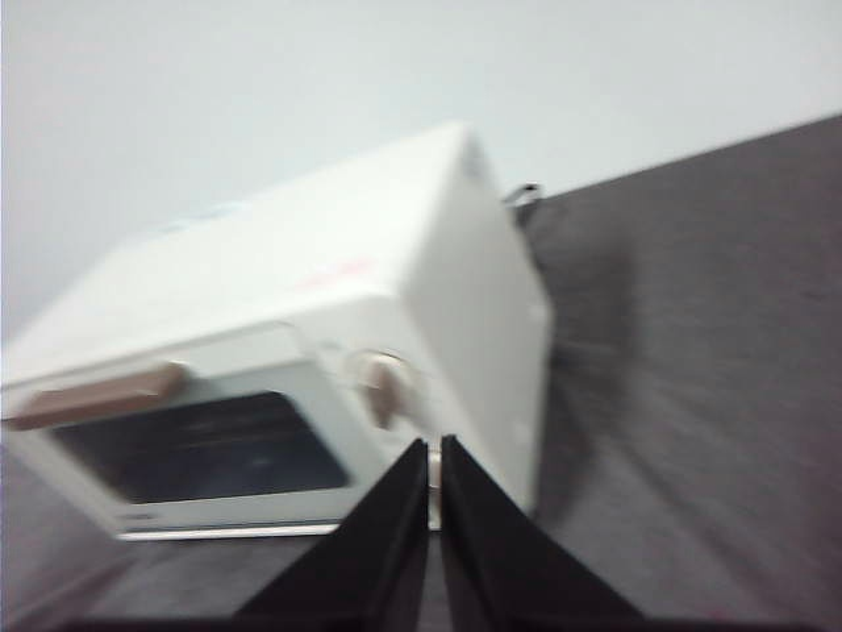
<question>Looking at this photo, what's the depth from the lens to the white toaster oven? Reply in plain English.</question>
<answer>0.322 metres or so.</answer>
